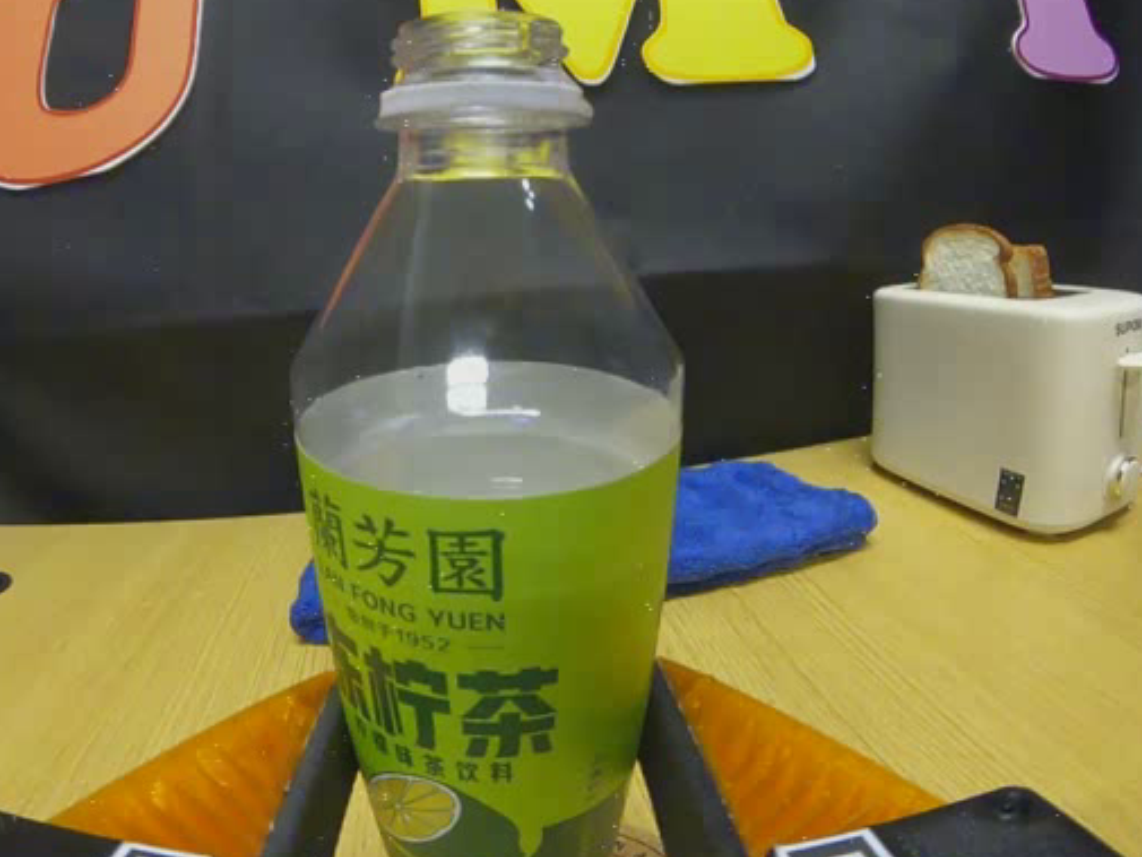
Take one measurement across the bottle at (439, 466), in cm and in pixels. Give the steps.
Physical size ≈ 5.2 cm
Edges: (301, 466), (677, 466)
Apparent size = 677 - 301 = 376 px
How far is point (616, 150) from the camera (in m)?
0.486
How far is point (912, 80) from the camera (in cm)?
47.6
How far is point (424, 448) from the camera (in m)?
0.088
